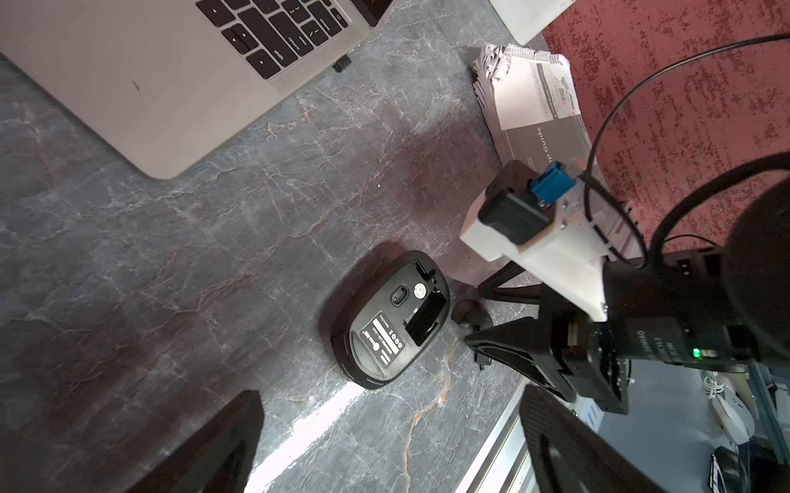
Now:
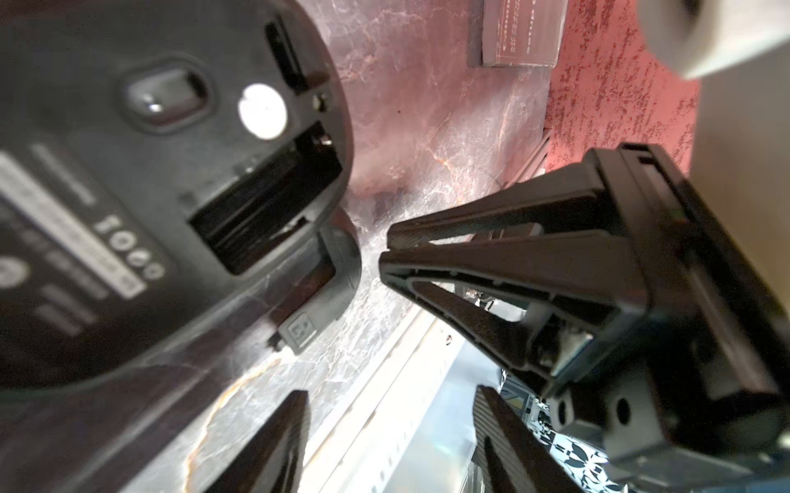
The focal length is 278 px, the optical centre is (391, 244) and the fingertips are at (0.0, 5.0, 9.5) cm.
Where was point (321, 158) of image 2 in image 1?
[438, 298]
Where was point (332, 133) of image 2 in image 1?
[439, 288]
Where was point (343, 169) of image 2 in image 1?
[447, 300]
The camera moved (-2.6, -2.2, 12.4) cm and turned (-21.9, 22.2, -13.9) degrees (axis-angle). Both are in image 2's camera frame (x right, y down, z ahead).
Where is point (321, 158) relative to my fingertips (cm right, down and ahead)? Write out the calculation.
Match in image 1: (438, 298)
Lens distortion: small, but non-square pixels can throw off triangulation
Estimated depth ≈ 7.8 cm
Right of the camera = (x - centre x) · depth / focal length = (321 - 391) · 7.8 / 278 = -2.0 cm
Down from the camera = (y - centre y) · depth / focal length = (158 - 244) · 7.8 / 278 = -2.4 cm
Offset = (right, down, depth) - fingertips = (-2.0, -2.4, 7.8) - (0.0, 5.0, 9.5) = (-2.0, -7.4, -1.7) cm
Between the fingers? no
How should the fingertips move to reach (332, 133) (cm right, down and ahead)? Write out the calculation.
Match in image 1: (439, 288)
Lens distortion: small, but non-square pixels can throw off triangulation
Estimated depth ≈ 7.6 cm
Right of the camera ≈ -1.6 cm
Down from the camera ≈ -2.9 cm
Offset = (right, down, depth) - fingertips = (-1.6, -2.9, 7.6) - (0.0, 5.0, 9.5) = (-1.6, -7.9, -1.9) cm
Between the fingers? no
